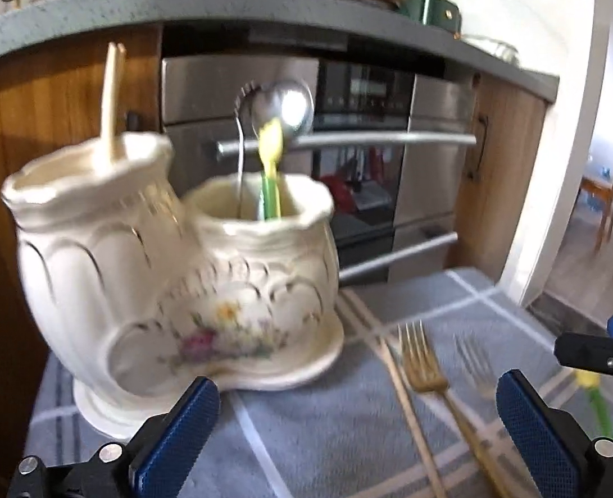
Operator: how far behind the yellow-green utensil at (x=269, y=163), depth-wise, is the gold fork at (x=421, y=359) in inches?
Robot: 1.2
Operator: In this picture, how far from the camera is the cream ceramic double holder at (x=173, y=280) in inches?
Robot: 5.5
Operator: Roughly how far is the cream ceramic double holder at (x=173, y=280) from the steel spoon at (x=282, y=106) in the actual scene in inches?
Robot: 5.1
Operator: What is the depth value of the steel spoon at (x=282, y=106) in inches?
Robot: 8.2
